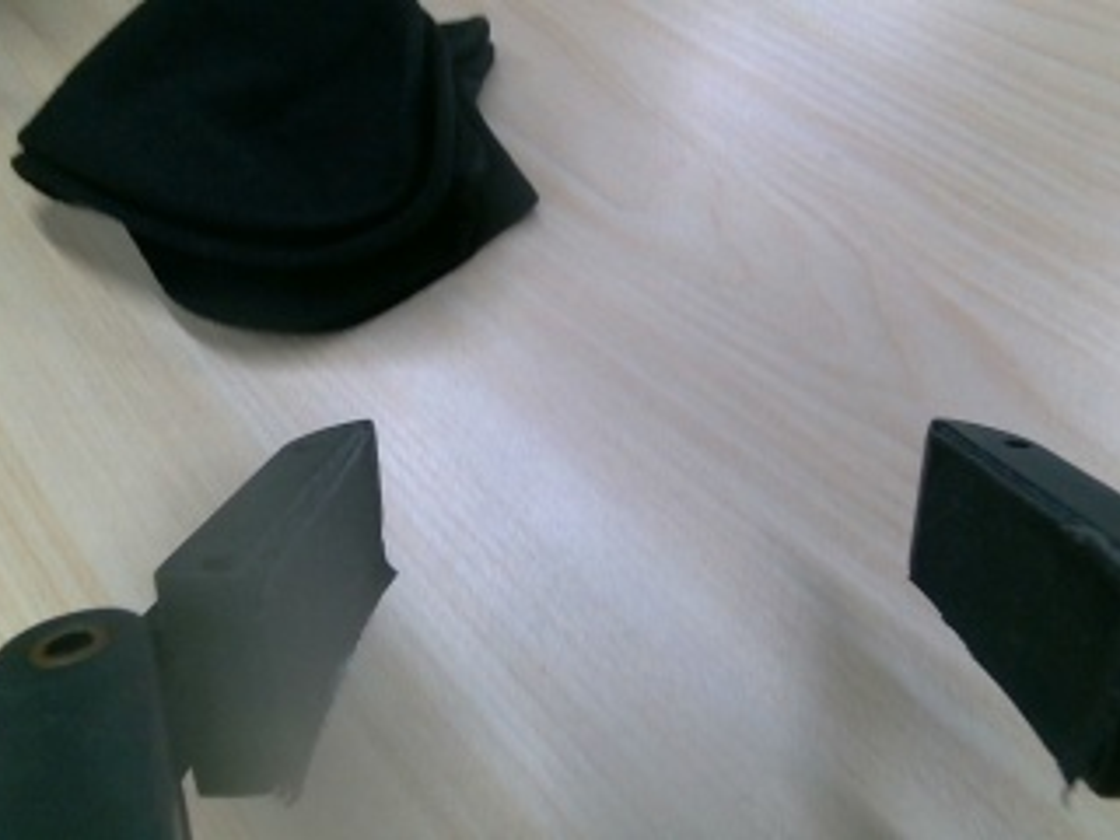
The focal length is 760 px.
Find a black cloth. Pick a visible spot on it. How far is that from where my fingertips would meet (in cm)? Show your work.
Where the fingertips would meet: pixel (639, 463), depth ≈ 11.2 cm
Black cloth: pixel (257, 127), depth ≈ 15.8 cm
Ahead = object depth − fingertip depth = 15.8 − 11.2 = 4.6 cm
Right of the fingertips ≈ -7.6 cm
Down from the fingertips ≈ -6.7 cm
Total distance = √(ahead² + right² + down²) = √(4.6² + (-7.6)² + (-6.7)²) = 11.1 cm
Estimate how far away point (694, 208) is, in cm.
17.0
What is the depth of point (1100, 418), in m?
0.14
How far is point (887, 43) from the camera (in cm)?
20.2
